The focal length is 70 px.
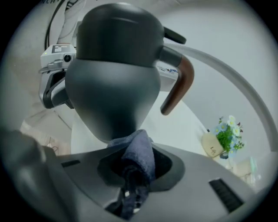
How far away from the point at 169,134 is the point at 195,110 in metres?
1.375

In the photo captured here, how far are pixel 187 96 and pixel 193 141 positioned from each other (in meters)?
1.401

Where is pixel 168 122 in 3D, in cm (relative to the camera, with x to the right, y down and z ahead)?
(11.5, 5.5, 26.5)

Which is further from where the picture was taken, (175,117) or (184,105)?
(184,105)

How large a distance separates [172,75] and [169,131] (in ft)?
4.754

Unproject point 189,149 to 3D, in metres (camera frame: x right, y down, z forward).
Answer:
(0.188, 0.155, 0.196)

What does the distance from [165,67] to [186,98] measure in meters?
1.120

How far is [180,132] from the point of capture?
0.244m

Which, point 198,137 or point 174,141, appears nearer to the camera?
point 174,141

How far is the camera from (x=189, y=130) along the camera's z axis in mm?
266

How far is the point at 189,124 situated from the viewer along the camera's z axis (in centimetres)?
29.4

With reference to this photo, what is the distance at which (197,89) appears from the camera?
1053 millimetres

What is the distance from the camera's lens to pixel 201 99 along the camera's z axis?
100.7cm

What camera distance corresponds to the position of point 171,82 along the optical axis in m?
1.584

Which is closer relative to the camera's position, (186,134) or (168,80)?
(186,134)

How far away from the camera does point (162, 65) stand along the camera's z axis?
176.9 cm

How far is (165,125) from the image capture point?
0.825 feet
